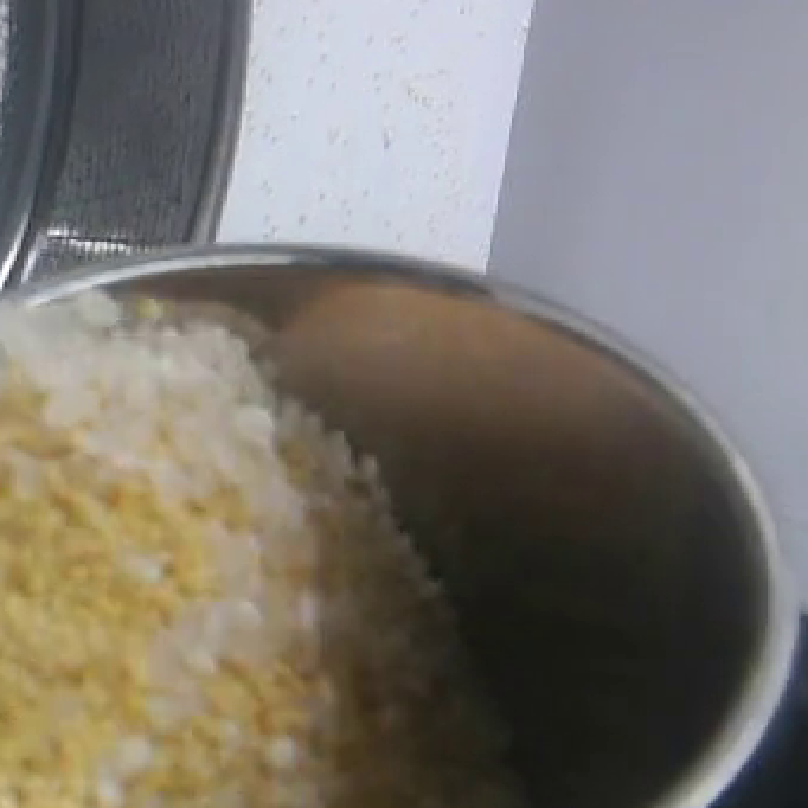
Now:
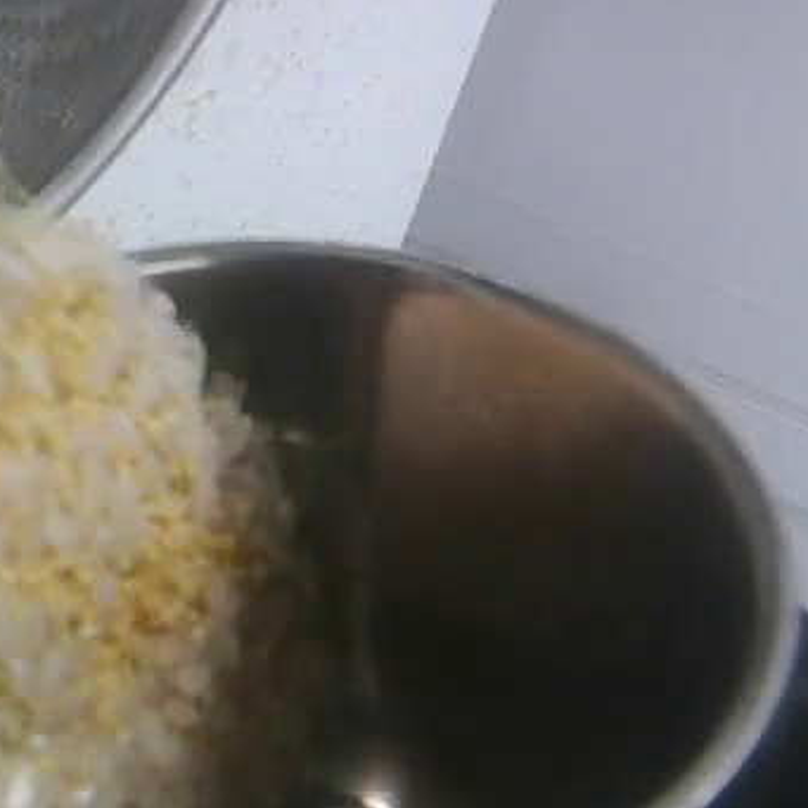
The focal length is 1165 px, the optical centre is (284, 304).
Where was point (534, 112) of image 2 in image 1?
hidden
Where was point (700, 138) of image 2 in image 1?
[729, 381]
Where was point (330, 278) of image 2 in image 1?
moved
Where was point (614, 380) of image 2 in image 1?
moved
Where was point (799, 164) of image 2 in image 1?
out of view
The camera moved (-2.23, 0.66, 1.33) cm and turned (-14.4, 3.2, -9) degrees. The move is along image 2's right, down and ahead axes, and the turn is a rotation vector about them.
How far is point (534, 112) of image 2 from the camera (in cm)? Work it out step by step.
Same point in image 1: hidden, so can't triangulate
Depth ≈ 92.9 cm
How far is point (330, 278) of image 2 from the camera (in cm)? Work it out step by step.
Same point in image 1: it moved, so can't triangulate
Depth ≈ 11.6 cm
